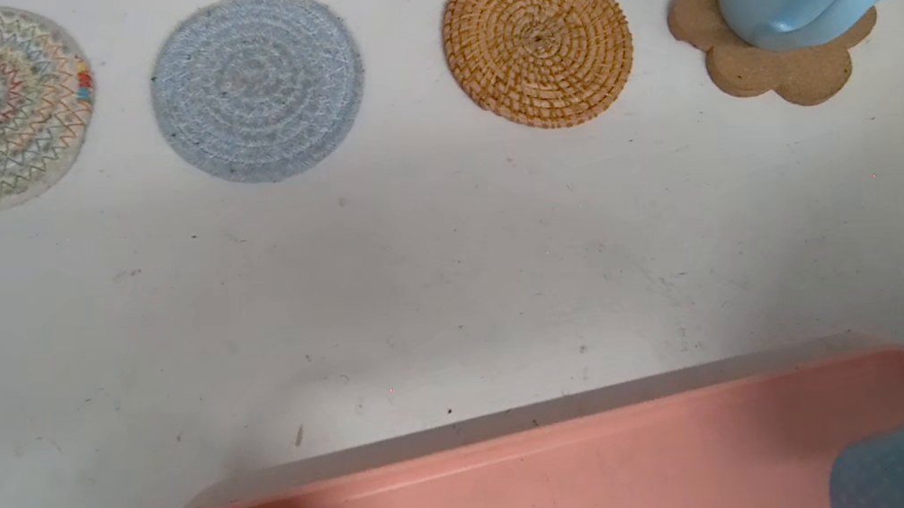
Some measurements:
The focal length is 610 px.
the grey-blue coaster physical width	10.8 cm
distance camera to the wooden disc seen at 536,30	34.0 cm
